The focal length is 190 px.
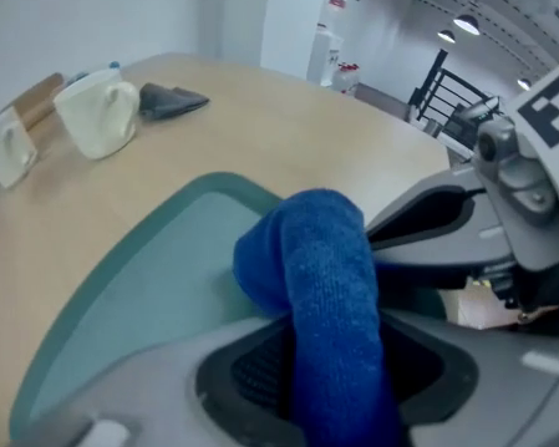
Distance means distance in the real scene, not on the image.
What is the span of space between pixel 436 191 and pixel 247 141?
21.2cm

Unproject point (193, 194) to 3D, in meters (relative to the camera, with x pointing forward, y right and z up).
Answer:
(0.165, -0.077, 0.025)

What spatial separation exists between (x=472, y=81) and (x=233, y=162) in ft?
13.013

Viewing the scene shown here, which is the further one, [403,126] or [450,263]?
[403,126]

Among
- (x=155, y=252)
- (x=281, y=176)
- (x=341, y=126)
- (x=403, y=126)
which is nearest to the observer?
(x=155, y=252)

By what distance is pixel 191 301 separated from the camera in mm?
122

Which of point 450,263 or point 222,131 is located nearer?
point 450,263

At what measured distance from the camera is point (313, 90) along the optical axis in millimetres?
351

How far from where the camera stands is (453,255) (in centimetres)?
6.8

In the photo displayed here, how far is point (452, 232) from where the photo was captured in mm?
75

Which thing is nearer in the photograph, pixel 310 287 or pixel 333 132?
pixel 310 287

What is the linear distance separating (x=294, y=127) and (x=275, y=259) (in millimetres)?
219

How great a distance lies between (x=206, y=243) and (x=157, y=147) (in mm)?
157

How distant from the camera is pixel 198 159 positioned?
201 mm

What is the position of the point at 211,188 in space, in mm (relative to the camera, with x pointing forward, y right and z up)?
(174, -64, 32)

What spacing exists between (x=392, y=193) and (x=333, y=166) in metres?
0.081

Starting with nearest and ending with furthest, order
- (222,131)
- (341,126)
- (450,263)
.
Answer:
(450,263)
(222,131)
(341,126)

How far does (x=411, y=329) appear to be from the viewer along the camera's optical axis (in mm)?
60

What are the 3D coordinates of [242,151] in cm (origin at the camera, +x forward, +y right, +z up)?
(21.4, -4.6, 8.4)

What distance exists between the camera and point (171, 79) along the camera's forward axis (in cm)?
35.3

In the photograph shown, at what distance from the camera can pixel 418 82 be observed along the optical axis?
7.330 ft

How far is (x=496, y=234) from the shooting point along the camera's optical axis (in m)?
0.053

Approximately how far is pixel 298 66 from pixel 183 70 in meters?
0.824
